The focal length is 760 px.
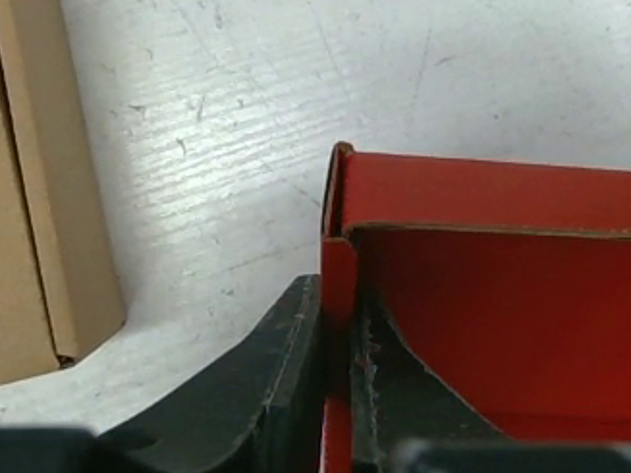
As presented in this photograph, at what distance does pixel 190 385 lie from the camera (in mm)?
95

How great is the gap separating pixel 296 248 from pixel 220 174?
3.4 centimetres

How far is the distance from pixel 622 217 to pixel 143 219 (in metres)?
0.162

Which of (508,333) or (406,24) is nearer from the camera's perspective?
(508,333)

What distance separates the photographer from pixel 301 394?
91mm

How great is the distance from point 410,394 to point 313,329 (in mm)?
29

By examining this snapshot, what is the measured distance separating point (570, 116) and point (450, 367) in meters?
0.115

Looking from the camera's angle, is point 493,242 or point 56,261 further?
point 56,261

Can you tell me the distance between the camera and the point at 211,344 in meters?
0.248

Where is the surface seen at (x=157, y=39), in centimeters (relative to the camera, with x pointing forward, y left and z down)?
(24.3, 5.0, -6.3)

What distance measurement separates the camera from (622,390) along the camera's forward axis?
18.3 cm

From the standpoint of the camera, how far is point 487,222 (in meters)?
0.120

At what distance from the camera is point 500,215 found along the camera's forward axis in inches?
4.82

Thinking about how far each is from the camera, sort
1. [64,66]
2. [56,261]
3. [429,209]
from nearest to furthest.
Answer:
1. [429,209]
2. [56,261]
3. [64,66]

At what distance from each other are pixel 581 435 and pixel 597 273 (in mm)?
50

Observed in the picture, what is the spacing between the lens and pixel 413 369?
0.323ft

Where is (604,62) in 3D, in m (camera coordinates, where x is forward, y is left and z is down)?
(0.251, -0.099, -0.059)

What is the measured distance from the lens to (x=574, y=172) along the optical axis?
0.133 meters

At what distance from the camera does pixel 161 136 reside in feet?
0.802

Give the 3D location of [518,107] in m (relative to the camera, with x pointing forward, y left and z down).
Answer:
(0.250, -0.068, -0.043)

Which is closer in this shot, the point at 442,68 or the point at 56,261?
the point at 56,261

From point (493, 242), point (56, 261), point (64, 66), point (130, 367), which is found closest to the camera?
point (493, 242)

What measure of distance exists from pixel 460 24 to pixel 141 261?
0.425 ft
